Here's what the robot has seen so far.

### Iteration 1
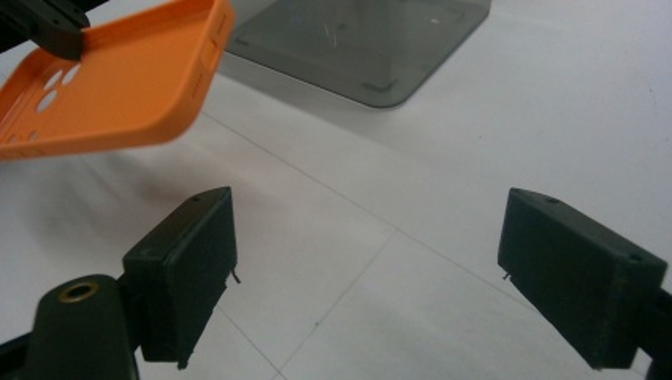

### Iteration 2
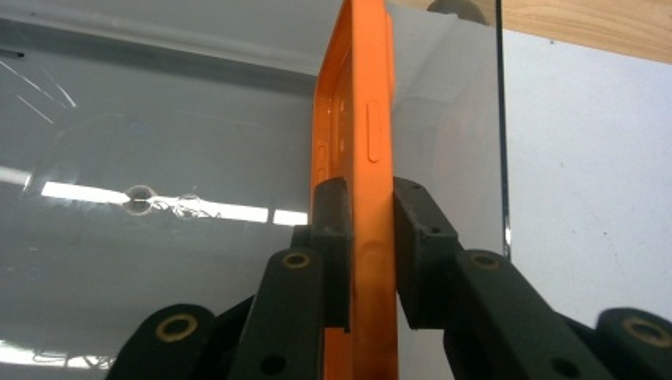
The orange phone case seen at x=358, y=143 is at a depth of 0.091 m.
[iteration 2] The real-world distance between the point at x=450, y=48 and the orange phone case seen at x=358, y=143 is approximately 0.155 m.
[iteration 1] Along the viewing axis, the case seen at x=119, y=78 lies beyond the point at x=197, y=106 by 0.035 m.
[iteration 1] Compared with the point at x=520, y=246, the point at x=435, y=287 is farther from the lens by 0.082 m.
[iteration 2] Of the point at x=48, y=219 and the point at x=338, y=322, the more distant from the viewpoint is the point at x=48, y=219.
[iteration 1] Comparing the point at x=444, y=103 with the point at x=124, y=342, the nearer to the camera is the point at x=124, y=342.
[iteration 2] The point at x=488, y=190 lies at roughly 0.185 m from the camera.
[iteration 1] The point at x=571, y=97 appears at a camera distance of 0.227 m.
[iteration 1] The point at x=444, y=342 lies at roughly 0.153 m from the camera.
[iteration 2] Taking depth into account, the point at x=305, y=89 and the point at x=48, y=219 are 0.133 m apart.
